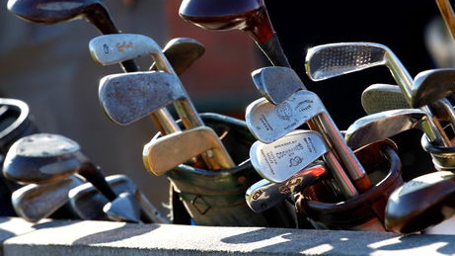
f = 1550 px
From the camera, how far is the leather golf bag at pixel (222, 185), in m?
1.97
Estimate how far from the lens the dark red club head at pixel (227, 10) is. Give it in m.
1.86
What depth does the camera see the surface at (330, 132) at, in m?
1.88
Please report the distance between the lens and the surface at (192, 148). Give it in m.
1.94
Measure the straight-line distance from the surface at (358, 138) to the leather golf bag at pixel (222, 185). Give it in m.
0.21
distance camera the surface at (358, 138)
Give it in m.
1.86
Is it more than 3 m from the camera to the surface at (229, 126)? True or false?
false
